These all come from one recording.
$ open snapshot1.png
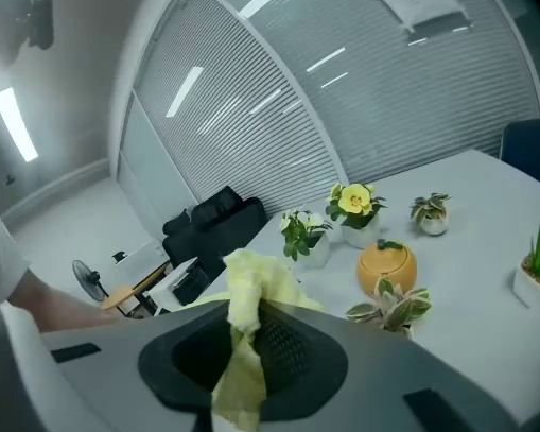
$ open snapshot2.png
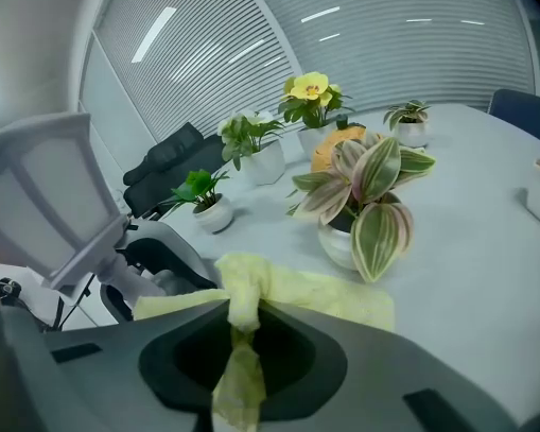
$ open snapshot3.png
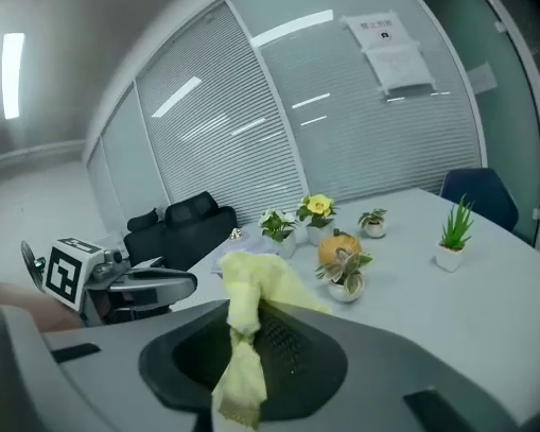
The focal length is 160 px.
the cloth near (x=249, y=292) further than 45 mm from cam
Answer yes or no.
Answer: yes
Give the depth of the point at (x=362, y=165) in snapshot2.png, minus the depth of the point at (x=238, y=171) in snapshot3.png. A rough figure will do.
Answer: -897 mm
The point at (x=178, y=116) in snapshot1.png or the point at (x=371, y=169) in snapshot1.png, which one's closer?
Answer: the point at (x=371, y=169) in snapshot1.png
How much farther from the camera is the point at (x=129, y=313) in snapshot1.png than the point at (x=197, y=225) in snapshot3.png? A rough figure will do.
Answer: 1076 mm
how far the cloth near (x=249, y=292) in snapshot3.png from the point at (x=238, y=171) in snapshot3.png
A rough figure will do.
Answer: 965 mm
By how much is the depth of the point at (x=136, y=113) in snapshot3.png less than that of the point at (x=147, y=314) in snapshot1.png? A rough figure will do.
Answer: 834 mm
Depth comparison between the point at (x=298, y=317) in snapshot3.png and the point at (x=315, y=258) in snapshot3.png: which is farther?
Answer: the point at (x=315, y=258) in snapshot3.png
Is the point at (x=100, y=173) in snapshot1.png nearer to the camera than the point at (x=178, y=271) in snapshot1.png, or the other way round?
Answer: the point at (x=178, y=271) in snapshot1.png
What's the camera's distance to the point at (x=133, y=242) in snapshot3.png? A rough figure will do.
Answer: 1109 mm
